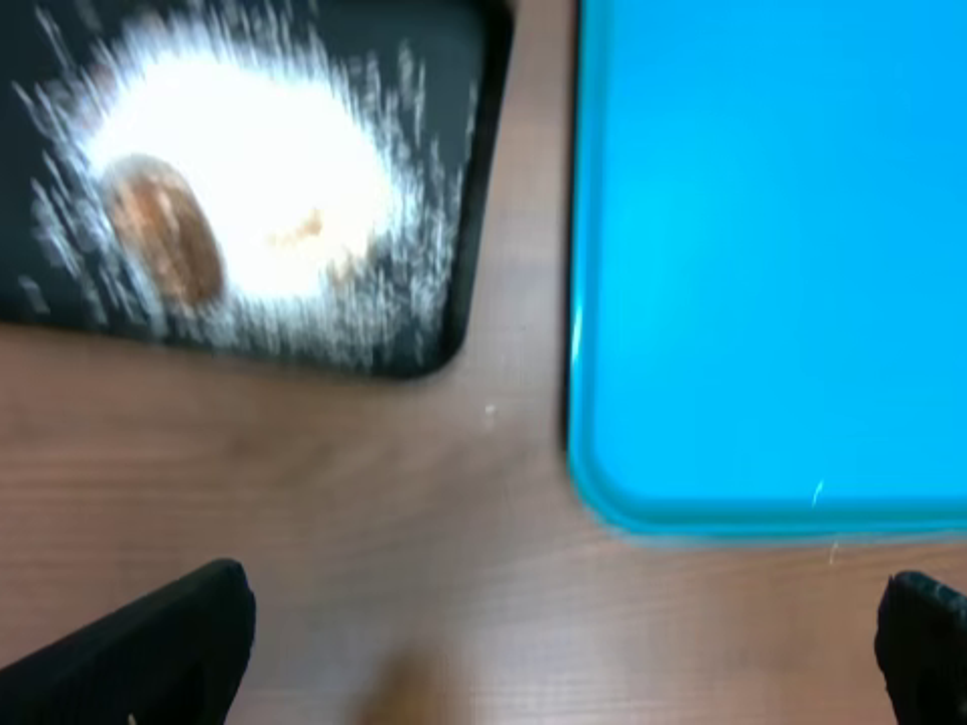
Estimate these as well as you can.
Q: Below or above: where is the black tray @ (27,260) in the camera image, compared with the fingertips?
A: above
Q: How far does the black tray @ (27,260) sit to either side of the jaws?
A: 22.9 centimetres left
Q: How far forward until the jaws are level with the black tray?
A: 19.5 centimetres
